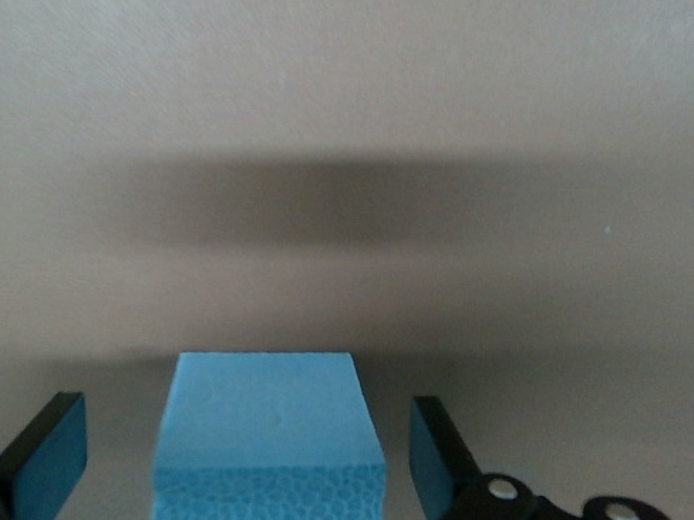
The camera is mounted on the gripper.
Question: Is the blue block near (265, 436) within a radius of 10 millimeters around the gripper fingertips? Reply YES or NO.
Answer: NO

